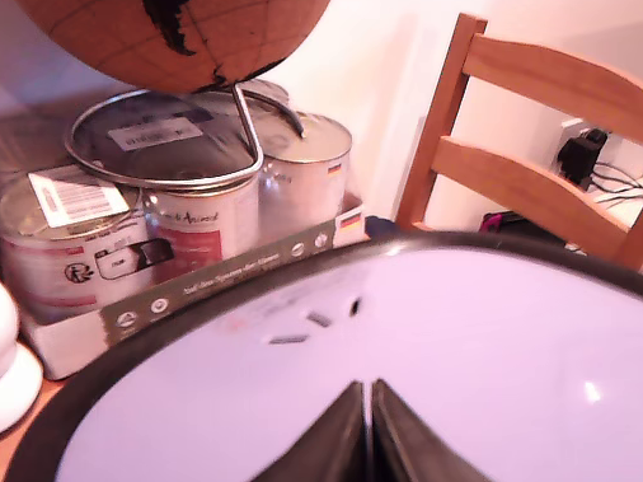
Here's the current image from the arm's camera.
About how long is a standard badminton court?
about 13.4 metres
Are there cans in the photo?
yes, in a cardboard tray
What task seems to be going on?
The gripper seems to be reaching towards the small dark items on the pale round surface.
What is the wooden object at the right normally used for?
sitting on
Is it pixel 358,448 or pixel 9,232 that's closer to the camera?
pixel 358,448
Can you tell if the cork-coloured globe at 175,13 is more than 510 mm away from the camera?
no
